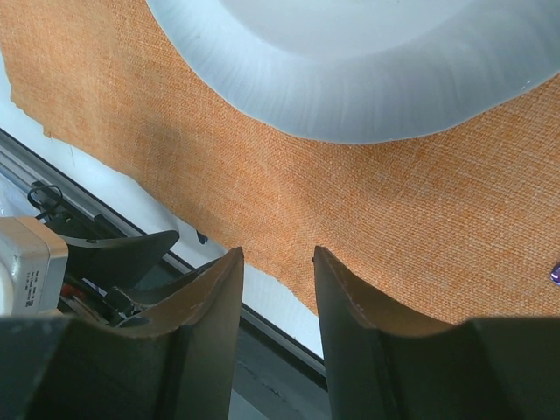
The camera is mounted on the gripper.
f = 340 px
[request] camera to the surface at (393,284) distance pls
[reply] 195 mm
[request] I want to know how far the surface at (263,281) is from the camera.
[reply] 284 mm
[request] Depth of the surface at (98,171) from the viewer?
[reply] 368 mm
[request] For this image, determine the depth of the surface at (27,169).
[reply] 489 mm
